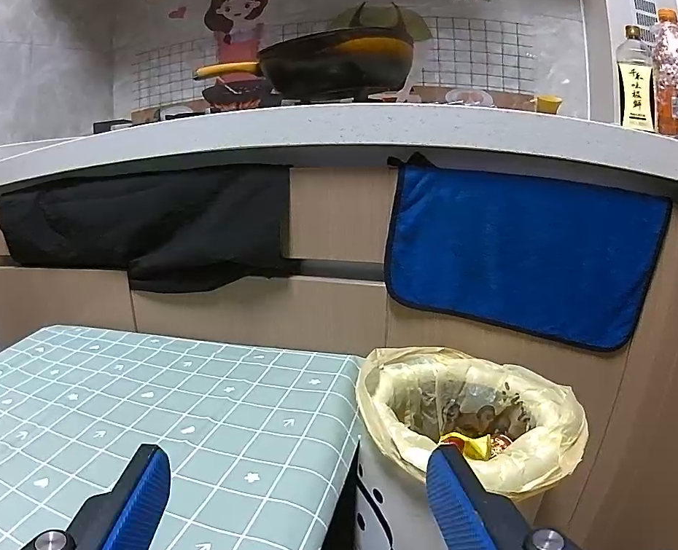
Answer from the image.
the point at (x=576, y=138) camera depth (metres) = 0.473
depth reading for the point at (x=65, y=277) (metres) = 0.752
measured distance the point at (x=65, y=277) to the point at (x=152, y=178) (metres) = 0.302
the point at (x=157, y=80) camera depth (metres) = 1.203
